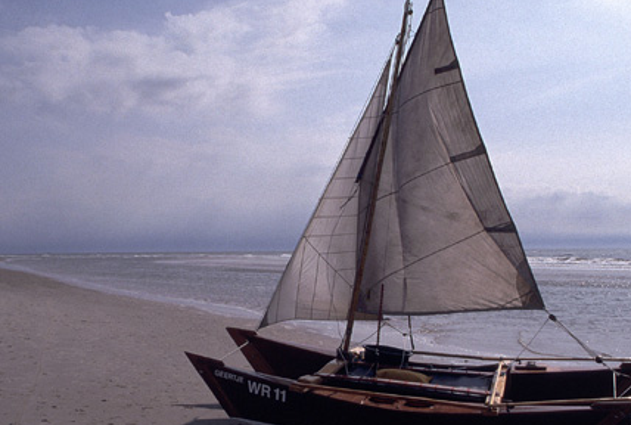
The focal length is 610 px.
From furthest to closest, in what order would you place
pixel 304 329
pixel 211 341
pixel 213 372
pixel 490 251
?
pixel 304 329 → pixel 211 341 → pixel 490 251 → pixel 213 372

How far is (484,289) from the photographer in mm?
10254

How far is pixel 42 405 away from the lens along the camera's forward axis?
982 cm

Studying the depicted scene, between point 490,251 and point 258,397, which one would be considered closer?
point 258,397

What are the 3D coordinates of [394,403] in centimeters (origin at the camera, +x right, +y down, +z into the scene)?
(107, 259, 799)

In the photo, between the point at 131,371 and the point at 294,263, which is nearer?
the point at 294,263

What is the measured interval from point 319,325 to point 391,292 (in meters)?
11.1

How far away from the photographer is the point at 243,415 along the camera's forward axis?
27.9 ft

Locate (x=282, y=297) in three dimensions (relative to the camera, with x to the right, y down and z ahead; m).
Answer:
(-0.57, 1.48, 10.49)

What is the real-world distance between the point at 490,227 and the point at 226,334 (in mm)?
10034

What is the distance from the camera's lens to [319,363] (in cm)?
1087

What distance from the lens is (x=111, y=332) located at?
17.3 metres

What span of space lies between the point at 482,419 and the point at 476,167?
4.43 m

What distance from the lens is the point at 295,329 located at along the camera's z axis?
1979 centimetres

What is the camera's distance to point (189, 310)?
2371 cm

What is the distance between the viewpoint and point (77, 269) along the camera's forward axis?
63.5m

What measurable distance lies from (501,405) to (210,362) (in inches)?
159

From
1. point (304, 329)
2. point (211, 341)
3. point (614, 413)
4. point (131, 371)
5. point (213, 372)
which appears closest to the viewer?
point (614, 413)

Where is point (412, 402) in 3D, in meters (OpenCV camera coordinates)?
(1.32, 2.58, 8.03)

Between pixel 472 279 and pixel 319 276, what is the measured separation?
2.66m

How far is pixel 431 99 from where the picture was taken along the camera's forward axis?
10441 mm

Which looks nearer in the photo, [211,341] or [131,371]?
[131,371]

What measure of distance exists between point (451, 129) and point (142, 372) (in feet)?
26.0
